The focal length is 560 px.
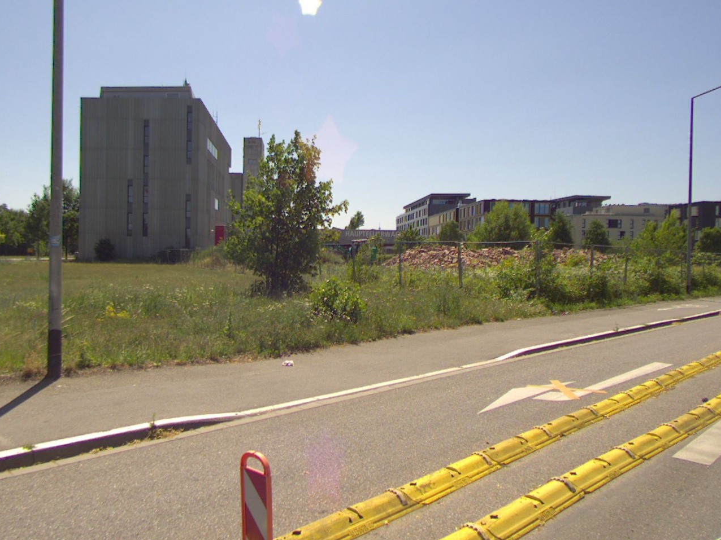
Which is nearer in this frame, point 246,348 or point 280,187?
point 246,348

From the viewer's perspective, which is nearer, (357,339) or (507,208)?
(357,339)

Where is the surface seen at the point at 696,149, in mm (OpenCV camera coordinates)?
(14068, -4933, 25950)

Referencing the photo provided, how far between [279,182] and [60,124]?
1148cm

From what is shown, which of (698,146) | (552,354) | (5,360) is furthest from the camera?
(698,146)

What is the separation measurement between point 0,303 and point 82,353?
18.1 feet

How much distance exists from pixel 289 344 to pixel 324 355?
2.07 feet

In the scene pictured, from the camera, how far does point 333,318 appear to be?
10.1 meters

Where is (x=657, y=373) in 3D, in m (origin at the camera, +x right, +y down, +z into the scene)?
(3.95, 1.34, 8.20)

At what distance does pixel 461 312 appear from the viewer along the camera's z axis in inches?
511

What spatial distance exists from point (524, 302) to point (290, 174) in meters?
7.72

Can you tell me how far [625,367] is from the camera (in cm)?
859

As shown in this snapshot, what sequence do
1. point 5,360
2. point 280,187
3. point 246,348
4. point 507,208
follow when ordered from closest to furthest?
point 5,360 < point 246,348 < point 280,187 < point 507,208

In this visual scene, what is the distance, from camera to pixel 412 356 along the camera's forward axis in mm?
8855

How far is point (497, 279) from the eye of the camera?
1761 cm

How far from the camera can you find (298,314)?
9.91 meters

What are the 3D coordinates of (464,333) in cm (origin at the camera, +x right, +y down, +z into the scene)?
(200, 119, 1138)

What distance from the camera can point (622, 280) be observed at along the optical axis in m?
21.8

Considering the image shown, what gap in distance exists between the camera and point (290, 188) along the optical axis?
19098 millimetres

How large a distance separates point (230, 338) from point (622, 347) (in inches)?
274

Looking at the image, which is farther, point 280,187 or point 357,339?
point 280,187

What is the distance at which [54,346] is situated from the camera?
7.23 m

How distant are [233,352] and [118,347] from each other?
1656 mm
